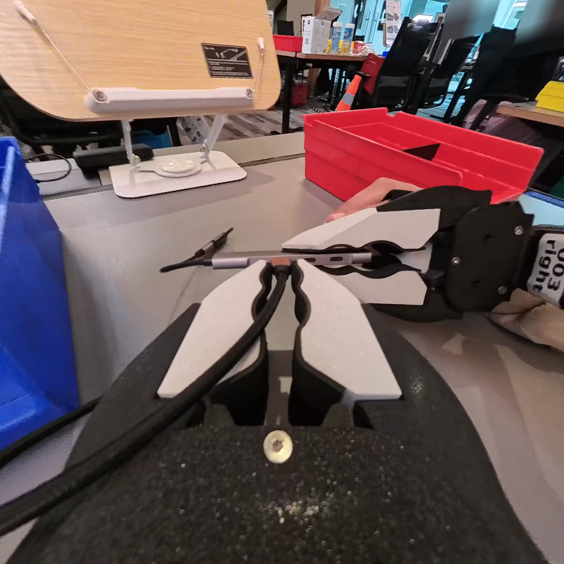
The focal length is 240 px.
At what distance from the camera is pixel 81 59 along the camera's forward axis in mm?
266

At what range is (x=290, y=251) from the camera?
0.16 metres

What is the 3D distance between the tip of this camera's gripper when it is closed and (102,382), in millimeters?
163

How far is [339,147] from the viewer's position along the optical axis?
1.179 ft

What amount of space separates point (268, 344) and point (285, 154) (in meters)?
0.50

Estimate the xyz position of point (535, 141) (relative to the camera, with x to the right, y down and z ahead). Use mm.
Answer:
(1352, -748, 1260)

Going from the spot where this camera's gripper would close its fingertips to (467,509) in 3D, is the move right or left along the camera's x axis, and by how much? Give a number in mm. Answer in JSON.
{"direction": "right", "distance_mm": 34}

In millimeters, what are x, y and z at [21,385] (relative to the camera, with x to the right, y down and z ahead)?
(-123, 49, 112)

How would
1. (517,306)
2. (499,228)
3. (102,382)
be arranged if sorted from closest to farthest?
(499,228)
(102,382)
(517,306)

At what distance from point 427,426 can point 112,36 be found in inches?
17.83

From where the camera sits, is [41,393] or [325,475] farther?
[41,393]

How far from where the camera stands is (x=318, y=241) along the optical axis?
152 mm

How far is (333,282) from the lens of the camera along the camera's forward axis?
0.11 m

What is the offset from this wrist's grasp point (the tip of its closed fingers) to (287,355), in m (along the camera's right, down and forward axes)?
(0.006, 0.073, 0.059)

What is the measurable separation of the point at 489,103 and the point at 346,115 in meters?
1.67

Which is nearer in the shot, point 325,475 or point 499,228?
point 325,475

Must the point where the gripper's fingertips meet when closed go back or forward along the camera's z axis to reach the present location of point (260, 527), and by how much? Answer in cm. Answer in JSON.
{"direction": "back", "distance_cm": 10.4}

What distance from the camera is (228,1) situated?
33.0 cm

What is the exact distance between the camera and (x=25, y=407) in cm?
11.8

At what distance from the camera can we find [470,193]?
14.8 cm

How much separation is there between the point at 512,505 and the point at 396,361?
0.17m

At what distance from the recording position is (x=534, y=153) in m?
0.33

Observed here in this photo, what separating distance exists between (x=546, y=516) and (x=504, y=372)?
9.5cm

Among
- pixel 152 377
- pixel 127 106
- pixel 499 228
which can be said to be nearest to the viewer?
pixel 152 377

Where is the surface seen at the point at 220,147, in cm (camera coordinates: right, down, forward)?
(-15.0, -32.8, 57.5)

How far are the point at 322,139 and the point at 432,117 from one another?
5.54m

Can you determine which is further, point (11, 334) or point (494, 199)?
point (494, 199)
